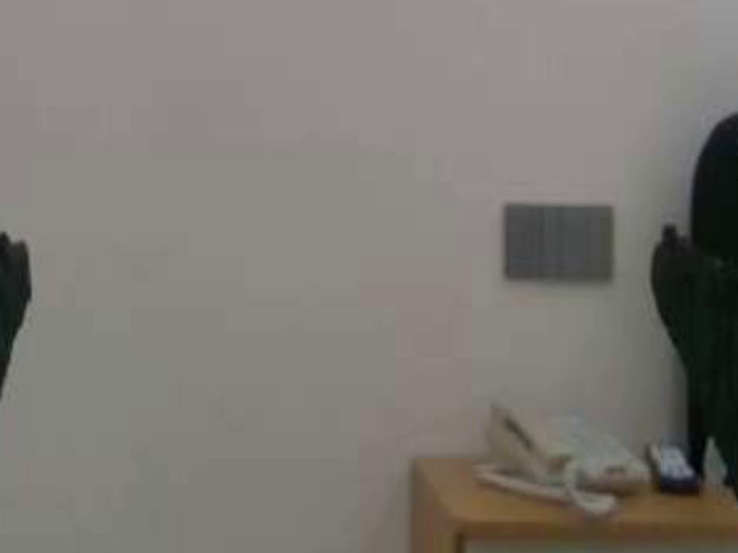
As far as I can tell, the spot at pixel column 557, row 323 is 1249 millimeters from the camera.
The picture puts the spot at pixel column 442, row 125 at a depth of 1223 millimeters.
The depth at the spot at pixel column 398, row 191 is 1217 millimeters.
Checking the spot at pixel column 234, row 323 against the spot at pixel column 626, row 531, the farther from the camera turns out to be the spot at pixel column 234, row 323.
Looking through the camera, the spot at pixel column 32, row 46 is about 1145 millimeters away.
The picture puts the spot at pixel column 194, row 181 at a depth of 1179 millimeters.
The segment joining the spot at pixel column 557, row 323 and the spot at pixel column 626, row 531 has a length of 371 millimeters.
